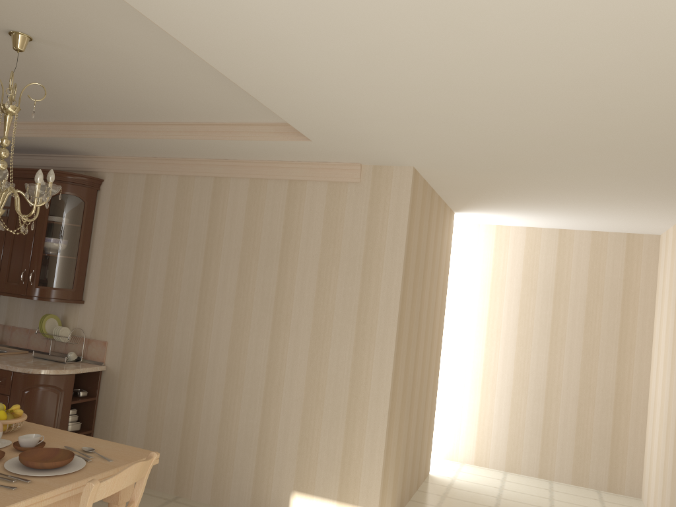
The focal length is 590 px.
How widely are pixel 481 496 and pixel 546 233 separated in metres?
2.65

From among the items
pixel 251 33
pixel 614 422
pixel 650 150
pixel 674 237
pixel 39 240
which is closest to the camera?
pixel 251 33

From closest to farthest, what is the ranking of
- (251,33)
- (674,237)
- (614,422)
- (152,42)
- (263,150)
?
(251,33) → (152,42) → (263,150) → (674,237) → (614,422)

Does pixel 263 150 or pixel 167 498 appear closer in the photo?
pixel 263 150

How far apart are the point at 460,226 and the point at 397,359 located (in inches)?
107

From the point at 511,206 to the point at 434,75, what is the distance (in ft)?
9.52

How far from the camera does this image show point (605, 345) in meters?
5.72

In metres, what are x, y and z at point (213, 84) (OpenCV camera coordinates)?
(-0.65, -0.88, 3.04)

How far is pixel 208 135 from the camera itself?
150 inches

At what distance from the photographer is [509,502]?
4.97 m

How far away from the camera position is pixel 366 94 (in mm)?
2631

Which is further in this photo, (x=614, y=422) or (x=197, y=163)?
(x=614, y=422)

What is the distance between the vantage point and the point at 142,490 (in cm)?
249

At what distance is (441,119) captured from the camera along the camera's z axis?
2880 millimetres

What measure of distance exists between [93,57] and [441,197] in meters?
3.00

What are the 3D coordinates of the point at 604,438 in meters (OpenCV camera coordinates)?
(2.56, 1.78, 5.63)

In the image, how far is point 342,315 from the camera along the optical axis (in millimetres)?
3994

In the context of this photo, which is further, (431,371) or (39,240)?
(431,371)

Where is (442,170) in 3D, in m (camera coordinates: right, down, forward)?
(0.71, -0.56, 3.96)

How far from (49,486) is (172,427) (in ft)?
7.37

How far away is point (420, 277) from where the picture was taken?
14.5 ft

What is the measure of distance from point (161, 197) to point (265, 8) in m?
2.92

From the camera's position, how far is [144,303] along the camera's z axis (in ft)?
14.9
